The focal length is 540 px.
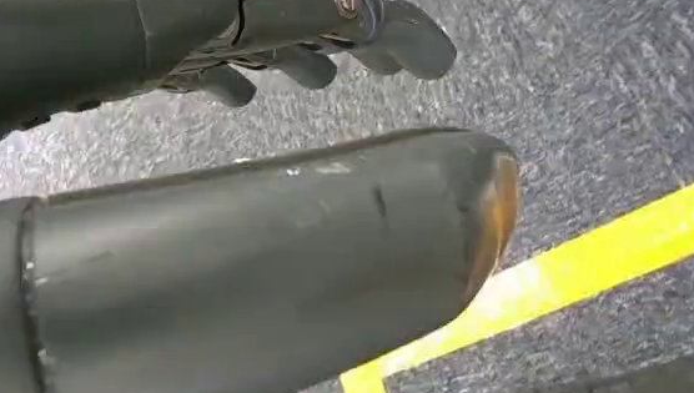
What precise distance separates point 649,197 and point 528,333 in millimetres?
188

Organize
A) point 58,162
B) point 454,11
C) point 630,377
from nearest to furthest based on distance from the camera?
point 630,377 → point 454,11 → point 58,162

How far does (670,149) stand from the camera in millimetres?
547

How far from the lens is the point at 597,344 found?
21.99 inches

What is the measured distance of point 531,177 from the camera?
61.7 centimetres

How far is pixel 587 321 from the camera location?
0.57 metres

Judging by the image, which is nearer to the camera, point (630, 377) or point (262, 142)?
point (630, 377)

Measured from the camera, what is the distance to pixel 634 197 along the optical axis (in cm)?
55.8

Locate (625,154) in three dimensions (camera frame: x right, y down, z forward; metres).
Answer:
(0.288, -0.044, 0.568)

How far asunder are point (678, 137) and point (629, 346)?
212 millimetres

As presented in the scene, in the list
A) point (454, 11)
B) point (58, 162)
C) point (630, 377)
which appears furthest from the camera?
point (58, 162)

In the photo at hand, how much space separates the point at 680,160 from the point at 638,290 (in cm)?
13.5

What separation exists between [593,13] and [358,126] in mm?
315

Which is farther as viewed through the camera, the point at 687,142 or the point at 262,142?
the point at 262,142

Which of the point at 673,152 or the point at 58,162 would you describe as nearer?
the point at 673,152

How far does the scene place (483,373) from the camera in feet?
2.02

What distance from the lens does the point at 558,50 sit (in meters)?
0.62

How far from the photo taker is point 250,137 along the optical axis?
2.822ft

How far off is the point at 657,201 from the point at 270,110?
543mm

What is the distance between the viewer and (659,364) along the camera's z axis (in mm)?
526

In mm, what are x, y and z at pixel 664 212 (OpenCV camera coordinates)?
(313, 16, 543)

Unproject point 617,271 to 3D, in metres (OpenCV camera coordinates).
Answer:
(0.274, 0.076, 0.558)

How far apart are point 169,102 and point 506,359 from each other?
72.7cm
